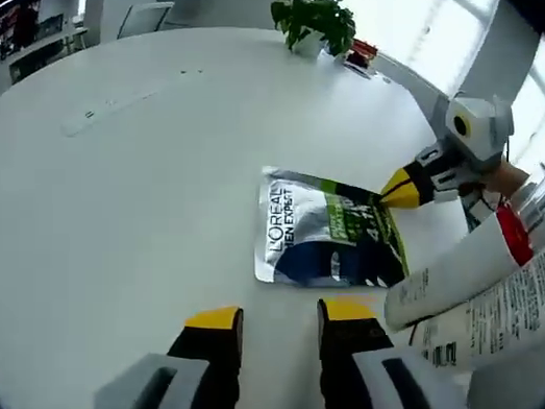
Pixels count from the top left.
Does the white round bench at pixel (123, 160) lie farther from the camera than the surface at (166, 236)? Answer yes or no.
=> Yes
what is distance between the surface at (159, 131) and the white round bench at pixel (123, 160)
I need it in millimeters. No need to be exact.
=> 58 millimeters
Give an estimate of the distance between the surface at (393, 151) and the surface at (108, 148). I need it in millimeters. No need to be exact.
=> 438 millimeters
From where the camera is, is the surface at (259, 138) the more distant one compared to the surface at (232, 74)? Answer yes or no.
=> No
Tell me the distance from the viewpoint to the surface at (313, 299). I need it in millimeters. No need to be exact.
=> 148 millimeters
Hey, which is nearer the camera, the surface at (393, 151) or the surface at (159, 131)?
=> The surface at (159, 131)
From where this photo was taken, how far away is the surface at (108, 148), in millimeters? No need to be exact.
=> 182 millimeters
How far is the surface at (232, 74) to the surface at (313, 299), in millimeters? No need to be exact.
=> 419 millimeters
